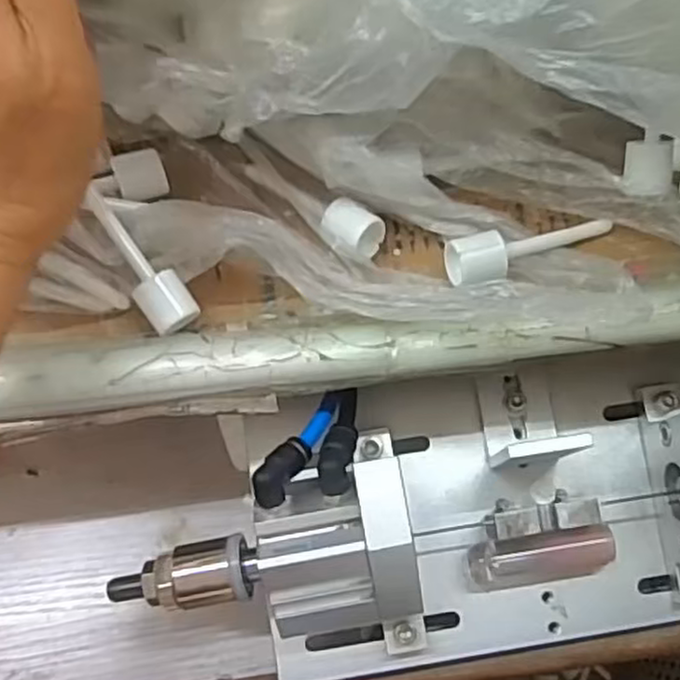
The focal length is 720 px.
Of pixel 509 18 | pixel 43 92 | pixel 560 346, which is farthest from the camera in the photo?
pixel 560 346

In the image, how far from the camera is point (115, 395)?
31.3 centimetres

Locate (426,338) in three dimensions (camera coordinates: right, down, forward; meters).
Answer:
(0.037, 0.000, 0.299)

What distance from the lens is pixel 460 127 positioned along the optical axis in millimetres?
328

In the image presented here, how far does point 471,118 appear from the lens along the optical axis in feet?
1.087

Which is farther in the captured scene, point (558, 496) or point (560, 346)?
point (558, 496)

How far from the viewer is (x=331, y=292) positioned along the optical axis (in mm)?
298

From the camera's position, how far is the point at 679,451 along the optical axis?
31.3 centimetres

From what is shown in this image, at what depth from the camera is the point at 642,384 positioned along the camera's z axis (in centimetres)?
36.5

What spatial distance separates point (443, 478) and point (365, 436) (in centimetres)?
4.8

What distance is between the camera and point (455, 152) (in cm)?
32.1

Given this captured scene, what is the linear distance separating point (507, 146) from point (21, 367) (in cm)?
22.8

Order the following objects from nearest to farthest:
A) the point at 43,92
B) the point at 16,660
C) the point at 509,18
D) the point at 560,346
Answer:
the point at 509,18
the point at 43,92
the point at 560,346
the point at 16,660

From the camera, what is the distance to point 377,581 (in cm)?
29.6

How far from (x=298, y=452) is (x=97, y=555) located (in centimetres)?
16.8

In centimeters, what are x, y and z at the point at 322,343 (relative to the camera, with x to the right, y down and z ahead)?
(-0.6, 0.3, 30.4)

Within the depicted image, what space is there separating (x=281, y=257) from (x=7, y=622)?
0.257m

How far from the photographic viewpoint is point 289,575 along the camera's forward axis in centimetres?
30.2

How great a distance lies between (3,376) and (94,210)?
0.080m

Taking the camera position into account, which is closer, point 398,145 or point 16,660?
point 398,145

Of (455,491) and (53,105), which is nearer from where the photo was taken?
(53,105)

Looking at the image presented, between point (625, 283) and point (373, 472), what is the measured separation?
0.421ft

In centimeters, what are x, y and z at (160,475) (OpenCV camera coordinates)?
(-10.0, 7.8, 41.2)
